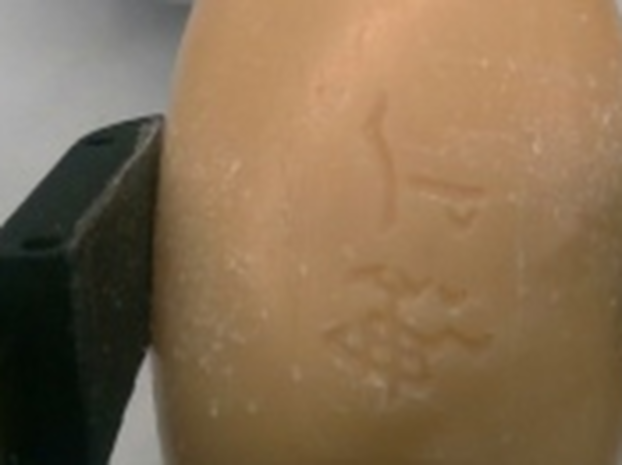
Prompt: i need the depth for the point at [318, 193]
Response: around 8.0 cm

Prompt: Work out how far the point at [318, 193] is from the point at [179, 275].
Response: around 1.9 cm

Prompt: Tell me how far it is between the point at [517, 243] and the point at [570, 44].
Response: around 2.5 cm

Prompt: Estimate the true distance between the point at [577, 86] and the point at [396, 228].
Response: around 2.7 cm

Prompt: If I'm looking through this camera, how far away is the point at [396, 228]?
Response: around 7.9 cm

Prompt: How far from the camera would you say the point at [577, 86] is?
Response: around 8.5 cm

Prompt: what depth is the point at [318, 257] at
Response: around 7.9 cm

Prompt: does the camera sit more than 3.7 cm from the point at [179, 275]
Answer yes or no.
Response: yes

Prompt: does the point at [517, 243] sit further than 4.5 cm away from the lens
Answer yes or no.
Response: yes

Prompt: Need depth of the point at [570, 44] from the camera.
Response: around 8.6 cm

